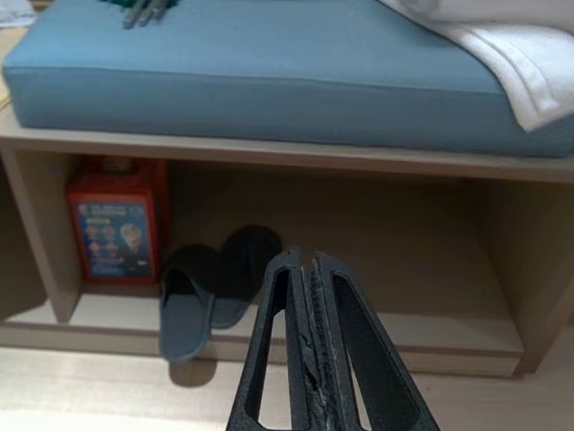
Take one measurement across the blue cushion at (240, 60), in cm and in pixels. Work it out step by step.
Real size ≈ 58.4 cm
Edges: (15, 48), (493, 75)
Size in pixels = √((493 − 15)² + (75 − 48)²) = 479 px
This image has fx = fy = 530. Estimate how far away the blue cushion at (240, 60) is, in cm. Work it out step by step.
Depth = focal length × real size / size in pixels = 530 × 58.4 / 479 = 64.6 cm
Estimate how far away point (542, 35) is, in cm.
66.8
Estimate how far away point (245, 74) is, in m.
0.635
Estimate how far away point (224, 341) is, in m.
0.929
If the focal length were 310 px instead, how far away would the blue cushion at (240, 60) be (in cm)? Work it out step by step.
Depth = focal length × real size / size in pixels = 310 × 58.4 / 479 = 37.8 cm
